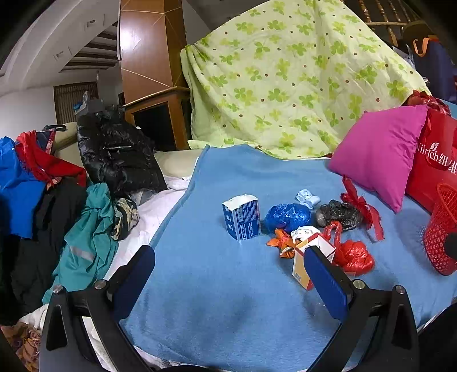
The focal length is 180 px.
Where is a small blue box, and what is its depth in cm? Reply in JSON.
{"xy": [242, 213], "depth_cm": 34.8}
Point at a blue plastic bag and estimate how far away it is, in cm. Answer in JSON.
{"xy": [288, 217], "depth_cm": 33.2}
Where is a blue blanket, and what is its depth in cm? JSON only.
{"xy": [219, 301], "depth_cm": 25.7}
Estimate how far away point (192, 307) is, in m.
0.250
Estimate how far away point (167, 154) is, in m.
0.892
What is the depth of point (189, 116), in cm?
104.2
